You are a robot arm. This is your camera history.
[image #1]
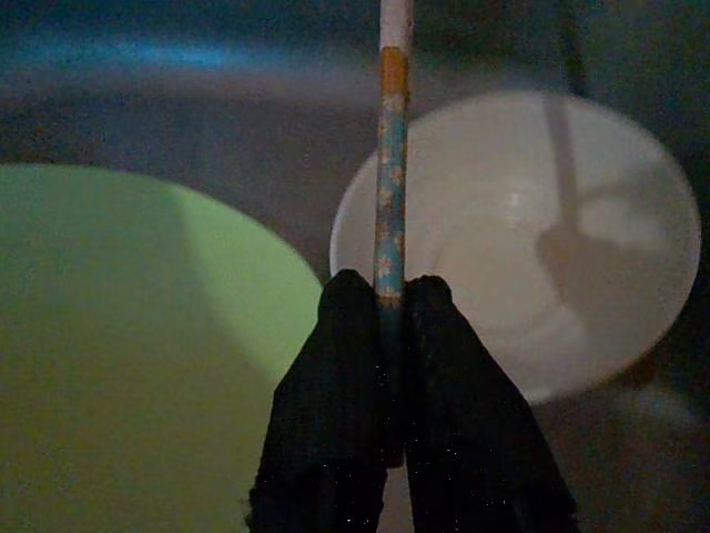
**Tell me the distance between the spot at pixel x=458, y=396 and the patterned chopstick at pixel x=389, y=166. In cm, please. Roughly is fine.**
5

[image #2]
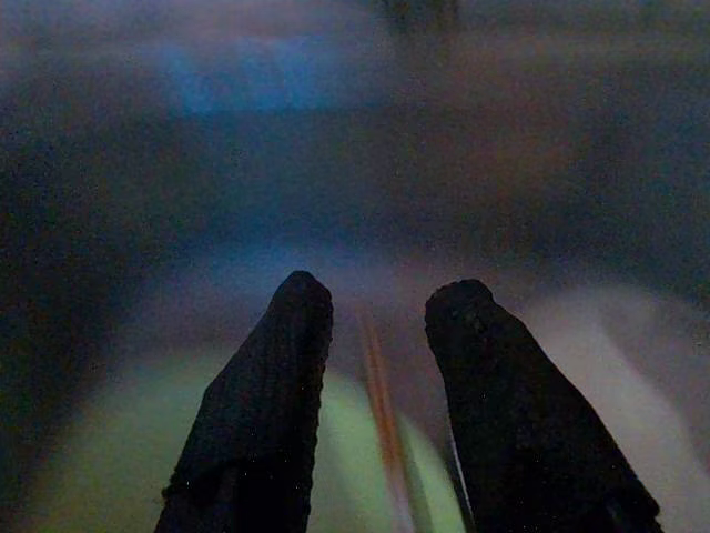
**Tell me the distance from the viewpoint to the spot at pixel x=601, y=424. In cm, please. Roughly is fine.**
6

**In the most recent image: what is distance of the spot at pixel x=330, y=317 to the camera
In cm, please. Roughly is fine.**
10

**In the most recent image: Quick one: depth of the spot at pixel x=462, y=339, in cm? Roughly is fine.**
8

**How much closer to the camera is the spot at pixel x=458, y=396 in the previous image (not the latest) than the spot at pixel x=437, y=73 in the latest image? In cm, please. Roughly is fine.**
20

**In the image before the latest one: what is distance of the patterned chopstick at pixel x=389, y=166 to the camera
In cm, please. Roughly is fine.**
9

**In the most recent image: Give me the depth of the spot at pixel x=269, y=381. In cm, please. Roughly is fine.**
7

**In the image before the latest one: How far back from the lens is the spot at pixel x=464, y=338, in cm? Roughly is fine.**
7

